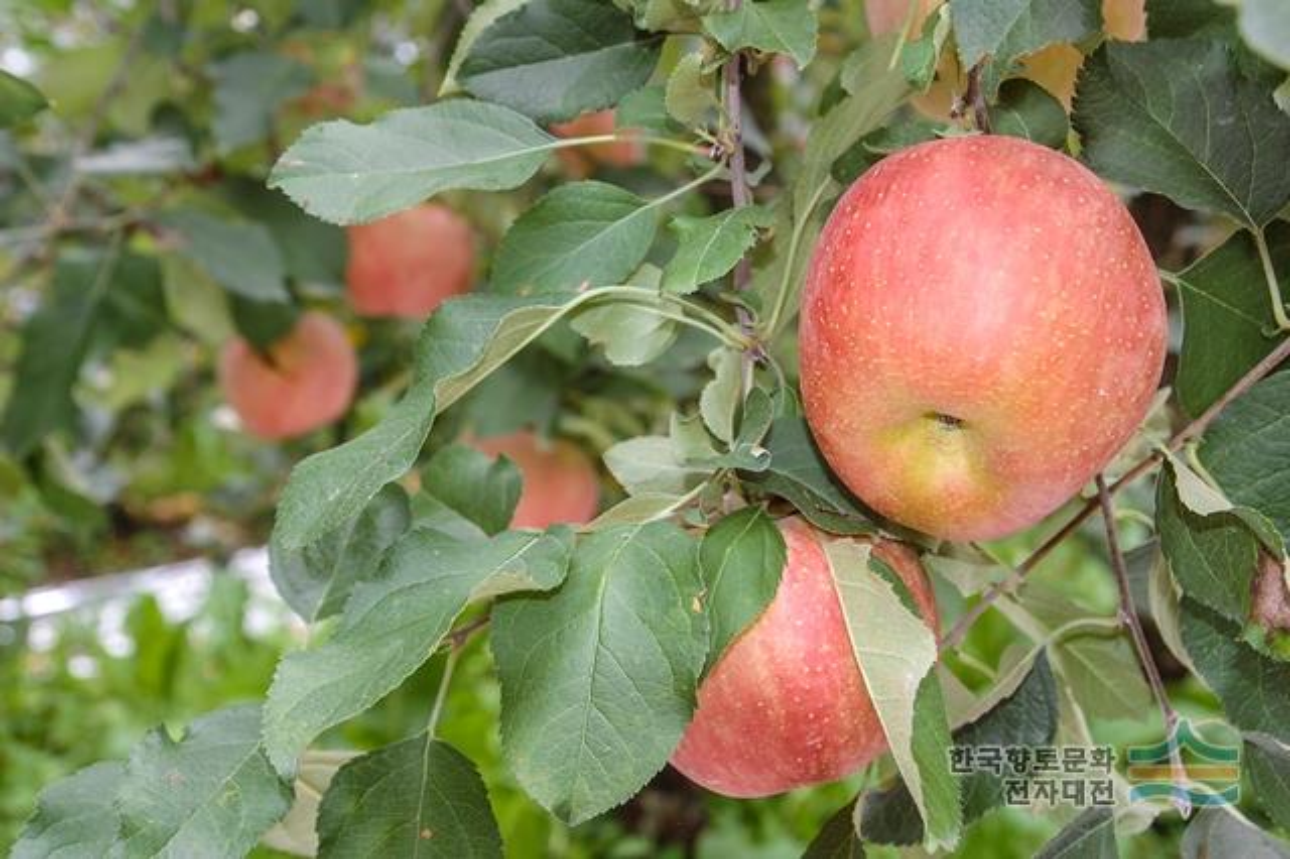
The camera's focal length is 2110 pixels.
The Euclidean distance from the tree branch near (1139, 636) to the green leaf near (901, 682) measures 7.9 cm.
Comparing the tree branch near (1139, 636) and the apple near (976, 333), the more distant object is the tree branch.
Checking pixel (1228, 176) against pixel (1276, 15), the farther from the camera turns out to be pixel (1228, 176).
Looking through the camera, the green leaf near (901, 682) is about 48.3 cm away.
Subtracting the depth of pixel (377, 658) from that of pixel (494, 35) gives 9.0 cm.
